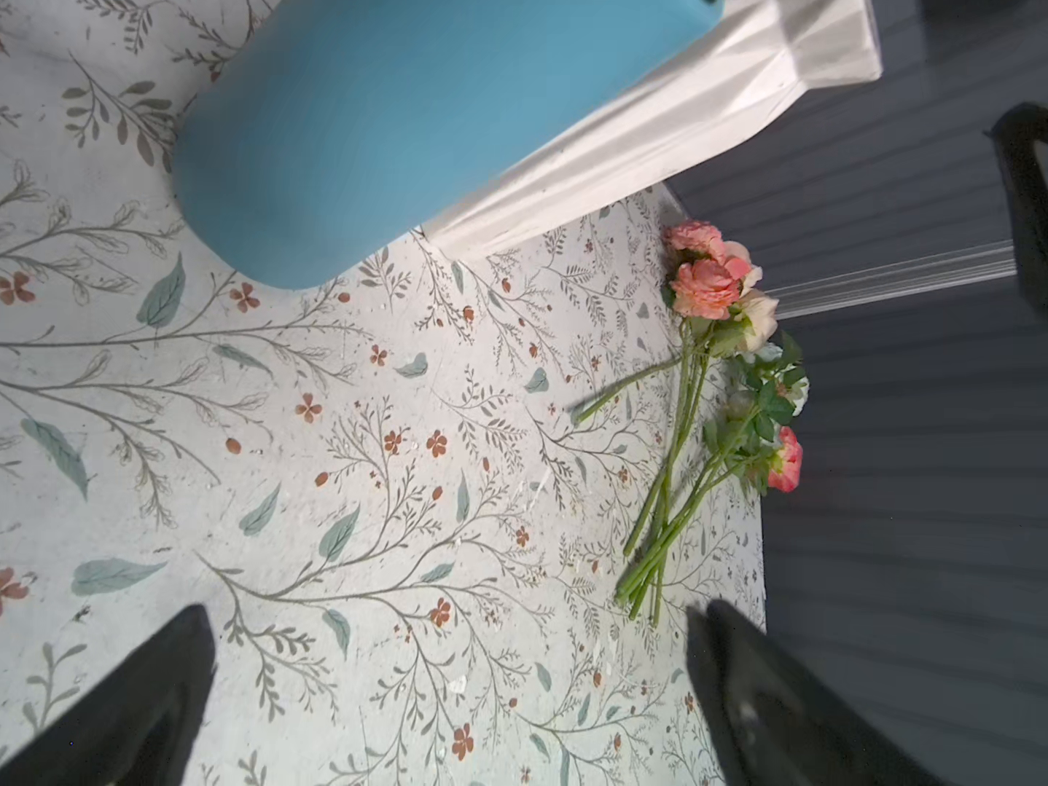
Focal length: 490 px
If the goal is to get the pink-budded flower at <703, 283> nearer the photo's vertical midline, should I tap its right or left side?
right

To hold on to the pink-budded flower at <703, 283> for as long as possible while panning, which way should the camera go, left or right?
right

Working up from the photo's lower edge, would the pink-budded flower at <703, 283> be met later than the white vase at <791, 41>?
no

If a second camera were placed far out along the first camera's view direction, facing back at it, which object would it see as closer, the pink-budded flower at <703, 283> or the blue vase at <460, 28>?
the pink-budded flower

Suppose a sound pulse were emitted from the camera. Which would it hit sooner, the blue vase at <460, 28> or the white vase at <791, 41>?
the blue vase

